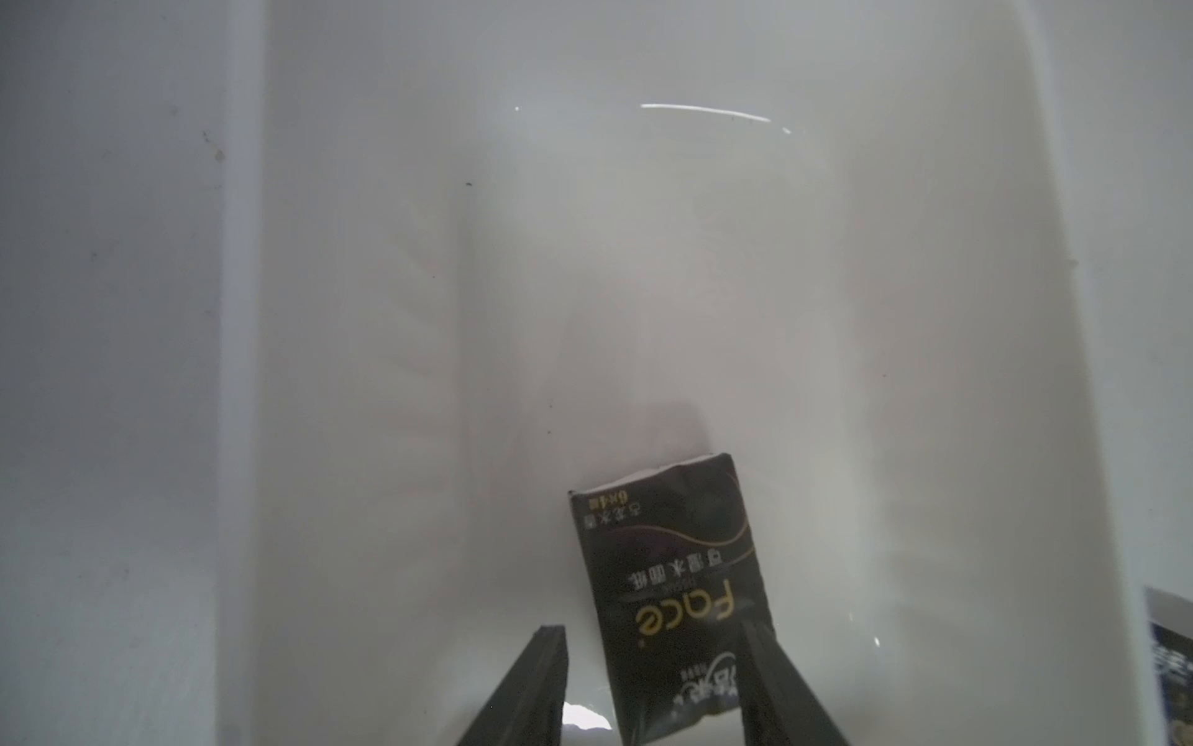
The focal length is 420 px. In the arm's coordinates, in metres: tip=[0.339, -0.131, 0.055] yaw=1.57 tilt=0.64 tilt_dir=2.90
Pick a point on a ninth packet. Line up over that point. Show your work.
Ninth packet: pixel (678, 582)
Going straight down, the gripper lands at: (601, 586)
Error right in the picture ≈ 0.023 m
Error up in the picture ≈ 0.000 m
Picture right, in the arm's axes = (cos(yaw), sin(yaw)) = (cos(1.57), sin(1.57)) = (0.001, 1.000)
Picture up, in the arm's axes = (-sin(yaw), cos(yaw)) = (-1.000, 0.001)
Move = error right × picture right + error up × picture up = 0.023 × (0.001, 1.000) + 0.000 × (-1.000, 0.001) = (0.000, 0.023) m
Target = tip + move = (0.339, -0.131) + (0.000, 0.023) = (0.339, -0.108) m
Length of the move = √(0.000² + 0.023²) = 0.023 m
Lined up to begin with (within 0.02 m)? 0.023 ≥ 0.02, so no
